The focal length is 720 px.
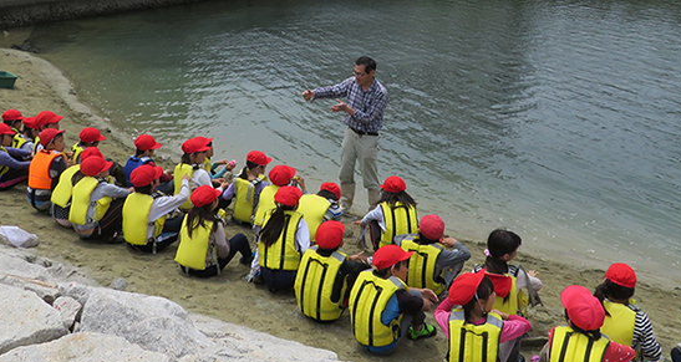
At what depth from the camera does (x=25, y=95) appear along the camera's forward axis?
14.4 metres

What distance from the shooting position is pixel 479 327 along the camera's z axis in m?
5.48

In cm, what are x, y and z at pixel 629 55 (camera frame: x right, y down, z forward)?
(887, -387, 2227)

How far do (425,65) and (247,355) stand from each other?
16829mm

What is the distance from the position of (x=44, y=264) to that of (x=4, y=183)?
274 centimetres

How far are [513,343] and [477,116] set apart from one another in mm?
10231

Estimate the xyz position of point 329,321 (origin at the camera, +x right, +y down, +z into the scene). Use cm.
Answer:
(-10, 129, 656)

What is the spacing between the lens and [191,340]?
464 centimetres

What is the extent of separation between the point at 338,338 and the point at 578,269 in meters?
3.94

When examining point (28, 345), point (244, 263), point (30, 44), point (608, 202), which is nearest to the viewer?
point (28, 345)

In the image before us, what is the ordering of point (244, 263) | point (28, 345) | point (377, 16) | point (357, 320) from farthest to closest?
1. point (377, 16)
2. point (244, 263)
3. point (357, 320)
4. point (28, 345)

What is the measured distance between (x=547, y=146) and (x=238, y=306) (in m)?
8.64

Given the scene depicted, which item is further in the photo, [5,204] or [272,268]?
[5,204]

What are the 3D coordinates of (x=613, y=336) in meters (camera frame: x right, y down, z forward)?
(2.16, 1.23, 5.76)

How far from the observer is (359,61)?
9165mm

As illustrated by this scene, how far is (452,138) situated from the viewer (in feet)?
45.6

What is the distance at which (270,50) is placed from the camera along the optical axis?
22.5 meters

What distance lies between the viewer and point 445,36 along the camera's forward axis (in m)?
25.5

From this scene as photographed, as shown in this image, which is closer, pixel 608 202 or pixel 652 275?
pixel 652 275

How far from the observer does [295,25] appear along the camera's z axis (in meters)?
27.7

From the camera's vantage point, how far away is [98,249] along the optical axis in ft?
25.2

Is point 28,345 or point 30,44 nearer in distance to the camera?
point 28,345

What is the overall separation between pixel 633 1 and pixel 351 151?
3109 centimetres
